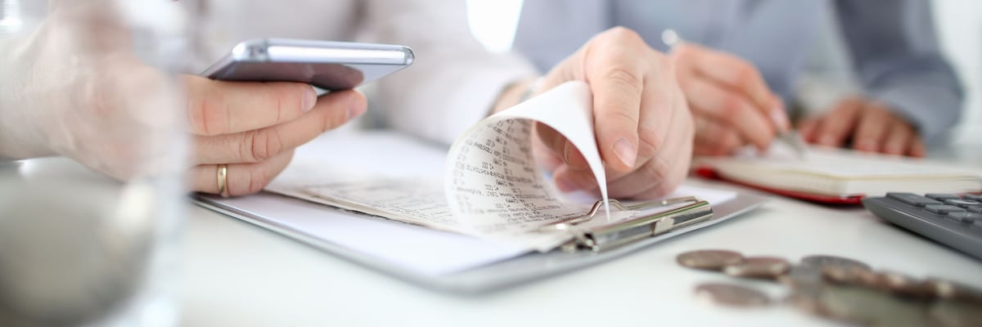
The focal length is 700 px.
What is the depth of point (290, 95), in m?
0.39
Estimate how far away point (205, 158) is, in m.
0.42
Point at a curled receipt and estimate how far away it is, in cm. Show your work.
Pixel: (479, 179)
Edges: (267, 188), (597, 158)
Size in pixels = √((597 − 267)² + (188 − 158)²) = 331 px
Real size ≈ 18.8 cm
Depth = focal length × real size / size in pixels = 700 × 18.8 / 331 = 39.8 cm
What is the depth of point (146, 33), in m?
0.24
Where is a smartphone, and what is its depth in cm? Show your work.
Pixel: (310, 62)
Edges: (202, 73), (412, 60)
Size in pixels = √((412 − 202)² + (73 − 60)²) = 210 px
Real size ≈ 10.4 cm
Depth = focal length × real size / size in pixels = 700 × 10.4 / 210 = 34.7 cm
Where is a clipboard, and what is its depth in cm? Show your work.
Pixel: (520, 263)
Edges: (198, 204), (764, 200)
Size in pixels = √((764 − 198)² + (204 − 200)²) = 566 px
Real size ≈ 27.2 cm
Depth = focal length × real size / size in pixels = 700 × 27.2 / 566 = 33.6 cm
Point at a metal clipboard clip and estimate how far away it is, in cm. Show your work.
Pixel: (632, 224)
Edges: (538, 230), (711, 208)
Size in pixels = √((711 − 538)² + (230 − 208)²) = 174 px
Real size ≈ 8.9 cm
Depth = focal length × real size / size in pixels = 700 × 8.9 / 174 = 35.8 cm
